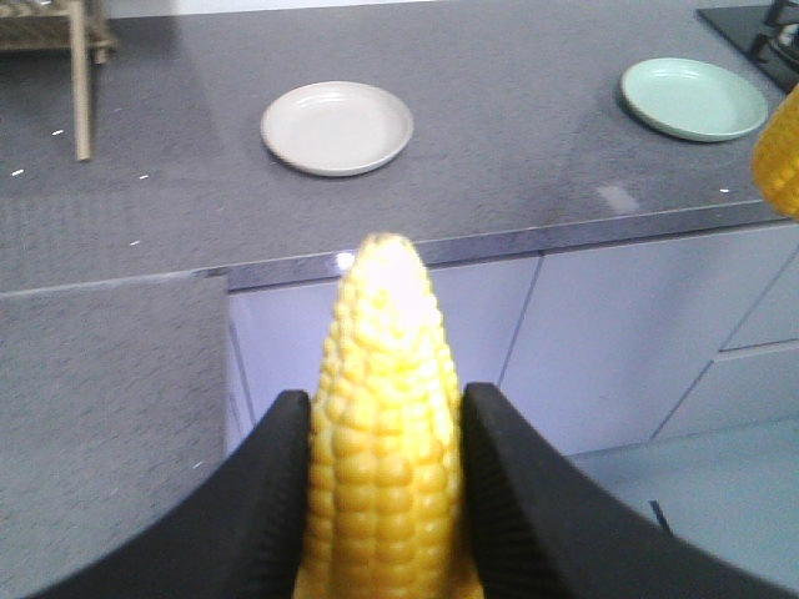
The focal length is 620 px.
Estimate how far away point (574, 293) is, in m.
0.875
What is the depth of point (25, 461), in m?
0.531
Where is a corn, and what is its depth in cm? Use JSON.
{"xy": [403, 514], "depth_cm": 9.2}
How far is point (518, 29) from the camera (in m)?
1.067
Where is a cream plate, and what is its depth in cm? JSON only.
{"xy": [331, 127], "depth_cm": 85.5}
